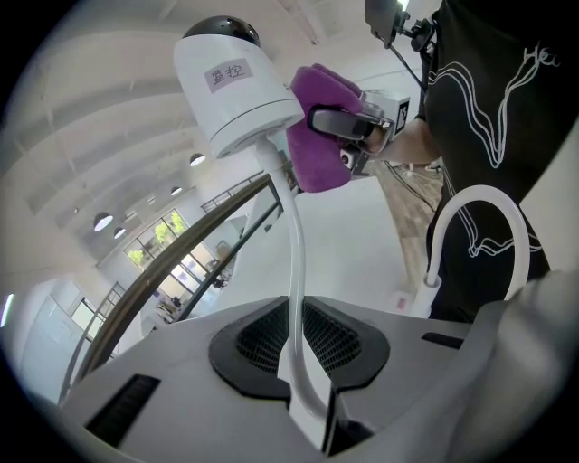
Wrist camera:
[INFO] depth separation the spot at 277,194 to the spot at 419,198 (mm): 519
[INFO] more distant of the spot at 368,292 / the spot at 316,205: spot at 316,205
[INFO] camera depth of the spot at 233,303 (mm): 448
[INFO] the spot at 260,279/the spot at 268,293 closer to camera: spot at 268,293
[INFO] true distance the spot at 268,293 to the spot at 277,194 (mm): 834
